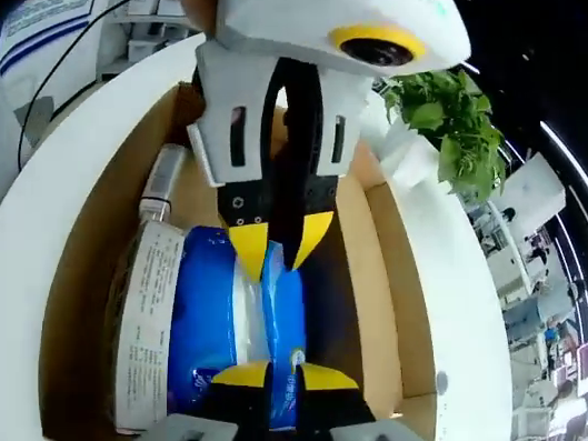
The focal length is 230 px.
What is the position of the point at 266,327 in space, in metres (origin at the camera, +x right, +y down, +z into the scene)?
(-0.016, 0.060, 0.122)

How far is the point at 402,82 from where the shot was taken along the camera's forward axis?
409mm

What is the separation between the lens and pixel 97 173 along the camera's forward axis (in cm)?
18.1

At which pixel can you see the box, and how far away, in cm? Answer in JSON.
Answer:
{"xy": [385, 288], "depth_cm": 25.0}

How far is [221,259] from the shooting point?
13.3cm

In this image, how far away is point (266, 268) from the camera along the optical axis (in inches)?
5.64

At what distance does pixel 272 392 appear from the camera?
0.320 ft

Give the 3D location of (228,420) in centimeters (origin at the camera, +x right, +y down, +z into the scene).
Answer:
(-2.0, 6.0, 5.0)

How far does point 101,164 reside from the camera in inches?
7.45

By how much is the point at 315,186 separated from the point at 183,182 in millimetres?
148

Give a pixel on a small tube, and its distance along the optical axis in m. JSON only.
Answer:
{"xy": [162, 182], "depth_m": 0.178}

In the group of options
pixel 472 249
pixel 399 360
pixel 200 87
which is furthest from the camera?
pixel 472 249

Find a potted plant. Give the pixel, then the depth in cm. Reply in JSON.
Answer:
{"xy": [446, 110], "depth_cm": 34.7}

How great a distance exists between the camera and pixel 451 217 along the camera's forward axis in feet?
2.07

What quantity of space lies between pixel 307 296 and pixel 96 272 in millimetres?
144

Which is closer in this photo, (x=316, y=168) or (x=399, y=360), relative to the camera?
(x=316, y=168)

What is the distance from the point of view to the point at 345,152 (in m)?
0.12

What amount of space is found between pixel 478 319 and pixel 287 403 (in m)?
0.55

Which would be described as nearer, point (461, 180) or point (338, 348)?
point (338, 348)

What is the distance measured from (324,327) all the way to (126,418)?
12.5cm
